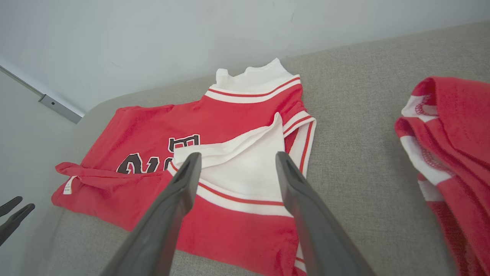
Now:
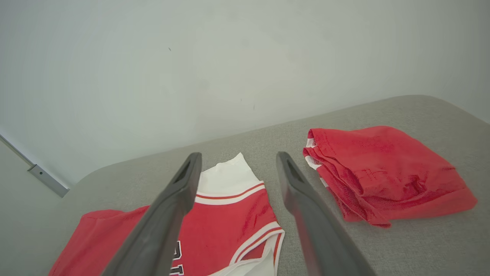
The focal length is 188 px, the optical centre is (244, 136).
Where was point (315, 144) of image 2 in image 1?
[428, 112]
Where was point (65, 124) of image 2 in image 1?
[54, 47]
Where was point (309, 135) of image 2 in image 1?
[415, 91]
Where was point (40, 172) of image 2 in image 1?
[52, 103]
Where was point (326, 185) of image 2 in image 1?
[427, 197]
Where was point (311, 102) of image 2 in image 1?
[387, 12]
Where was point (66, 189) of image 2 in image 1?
[80, 117]
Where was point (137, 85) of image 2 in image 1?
out of view
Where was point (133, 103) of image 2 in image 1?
[119, 14]
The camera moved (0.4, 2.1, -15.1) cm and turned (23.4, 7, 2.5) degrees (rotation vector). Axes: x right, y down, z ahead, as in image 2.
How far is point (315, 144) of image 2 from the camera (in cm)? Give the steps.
Same point in image 1: (428, 112)
Lens distortion: too large to triangulate
Depth ≈ 29.5 cm
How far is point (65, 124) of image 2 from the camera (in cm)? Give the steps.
Same point in image 1: (54, 47)
Lens distortion: too large to triangulate
Depth ≈ 71.3 cm
